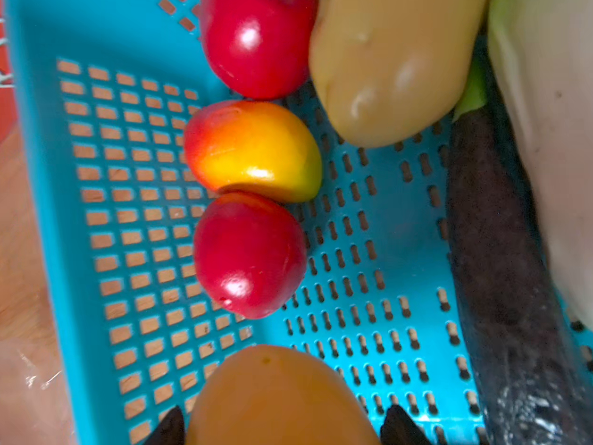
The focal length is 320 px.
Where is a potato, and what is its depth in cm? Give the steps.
Location: (393, 50)
Opposite edges: (309, 57), (471, 57)
Size in pixels = 471 - 309 = 162 px
Physical size ≈ 6.0 cm
Distance from the camera = focal length × physical size / size in pixels = 320 × 6.0 / 162 = 11.9 cm
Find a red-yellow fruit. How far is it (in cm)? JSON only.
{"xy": [254, 152], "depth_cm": 15.5}
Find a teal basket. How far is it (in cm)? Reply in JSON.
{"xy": [36, 188], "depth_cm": 14.5}
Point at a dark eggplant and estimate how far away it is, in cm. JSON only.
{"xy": [520, 334], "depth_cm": 10.8}
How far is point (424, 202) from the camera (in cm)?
15.4
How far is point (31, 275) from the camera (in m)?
0.409
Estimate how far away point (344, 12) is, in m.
0.116
